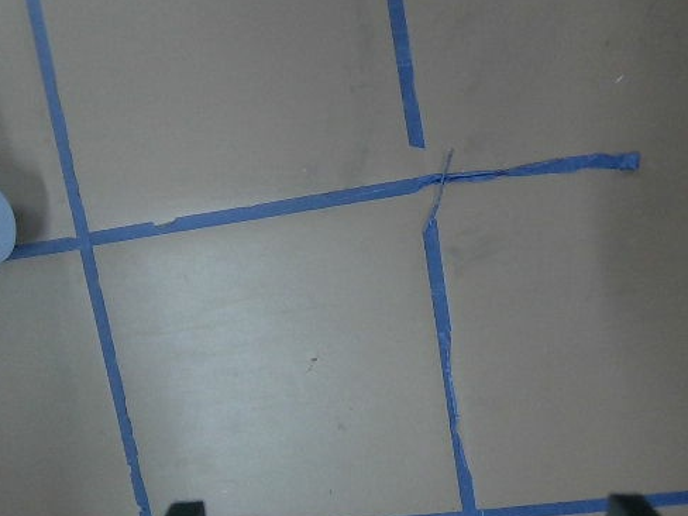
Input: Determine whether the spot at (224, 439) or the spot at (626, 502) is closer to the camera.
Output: The spot at (626, 502) is closest.
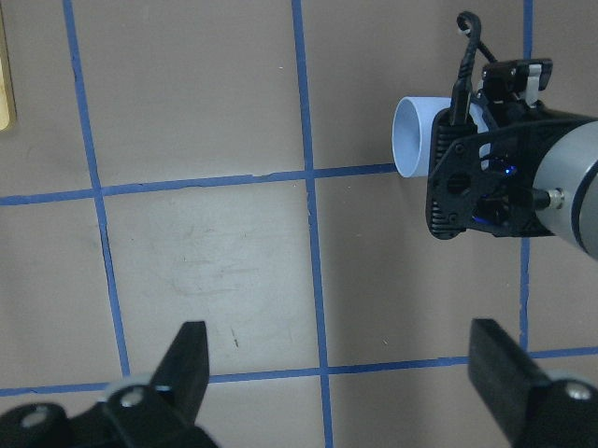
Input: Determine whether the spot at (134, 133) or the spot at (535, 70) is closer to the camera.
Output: The spot at (535, 70) is closest.
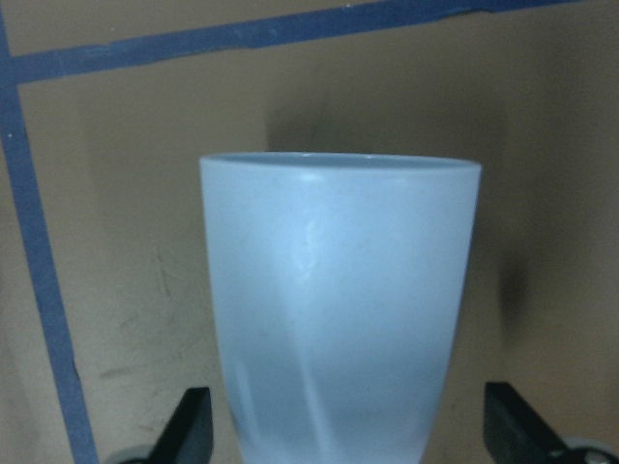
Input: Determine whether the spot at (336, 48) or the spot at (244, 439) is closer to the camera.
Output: The spot at (244, 439) is closest.
